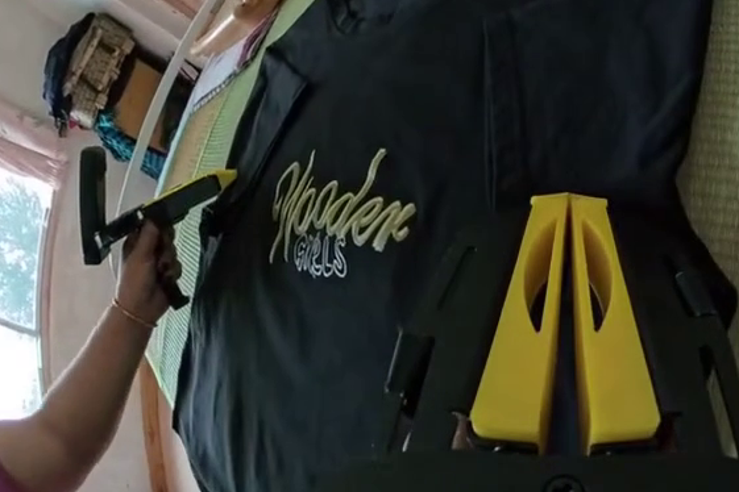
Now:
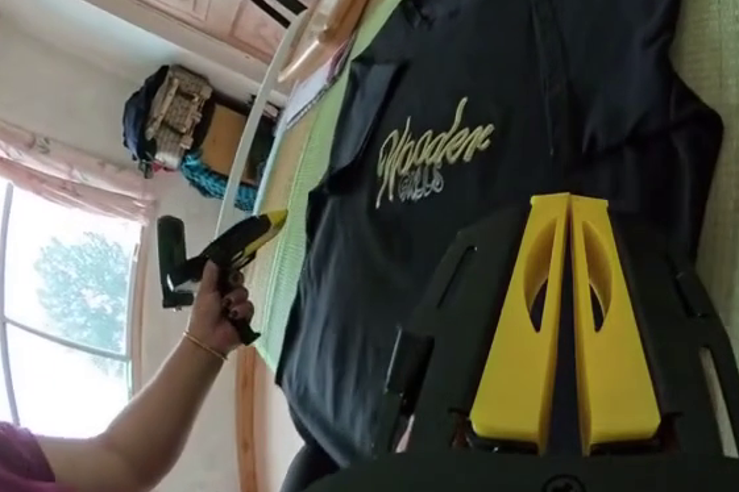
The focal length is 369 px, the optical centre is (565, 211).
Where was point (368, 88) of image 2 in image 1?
[272, 97]
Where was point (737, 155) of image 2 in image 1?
out of view
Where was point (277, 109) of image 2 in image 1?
[197, 71]
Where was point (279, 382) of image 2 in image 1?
[177, 427]
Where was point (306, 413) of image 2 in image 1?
[207, 478]
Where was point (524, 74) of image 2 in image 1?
[464, 139]
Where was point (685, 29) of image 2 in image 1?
[699, 134]
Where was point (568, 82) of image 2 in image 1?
[524, 173]
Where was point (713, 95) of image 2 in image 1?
[726, 248]
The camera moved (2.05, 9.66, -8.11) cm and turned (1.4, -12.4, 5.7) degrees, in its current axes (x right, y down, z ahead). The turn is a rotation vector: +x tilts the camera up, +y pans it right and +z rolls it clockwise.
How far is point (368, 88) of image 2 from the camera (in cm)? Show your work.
Match in image 1: (272, 97)
Lens distortion: too large to triangulate
Depth by eye ≈ 58.4 cm
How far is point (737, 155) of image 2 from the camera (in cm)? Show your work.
Match in image 1: out of view, so can't triangulate
Depth by eye ≈ 22.7 cm
